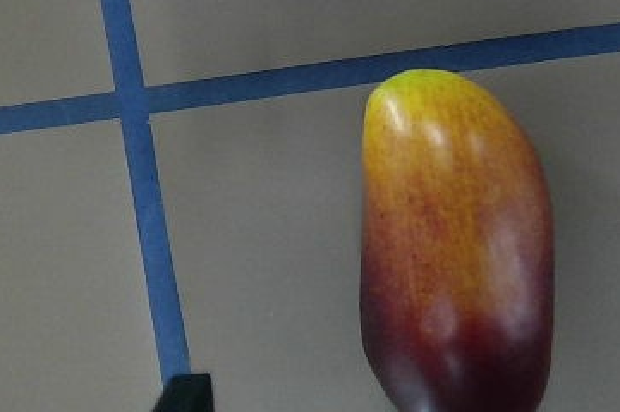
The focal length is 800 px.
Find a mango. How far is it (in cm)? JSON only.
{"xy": [455, 301], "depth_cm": 22.4}
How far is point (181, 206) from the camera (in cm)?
28.2
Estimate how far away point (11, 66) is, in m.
0.278
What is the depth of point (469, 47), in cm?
27.4
